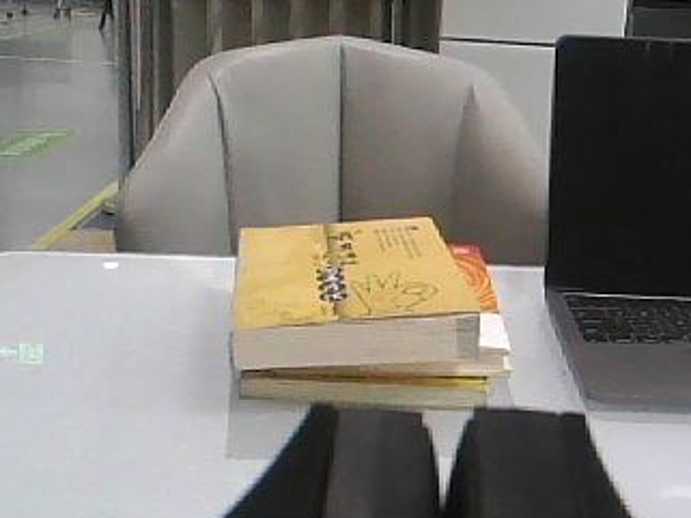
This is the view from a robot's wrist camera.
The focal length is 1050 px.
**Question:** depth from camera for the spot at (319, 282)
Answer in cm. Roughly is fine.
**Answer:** 68

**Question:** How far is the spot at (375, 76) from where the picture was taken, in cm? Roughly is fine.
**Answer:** 121

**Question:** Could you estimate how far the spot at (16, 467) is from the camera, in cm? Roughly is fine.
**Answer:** 59

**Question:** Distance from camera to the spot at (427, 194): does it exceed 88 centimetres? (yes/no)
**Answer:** Yes

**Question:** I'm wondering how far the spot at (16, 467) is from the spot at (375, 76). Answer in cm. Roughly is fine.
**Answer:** 73

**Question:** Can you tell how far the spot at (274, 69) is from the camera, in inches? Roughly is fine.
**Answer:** 47

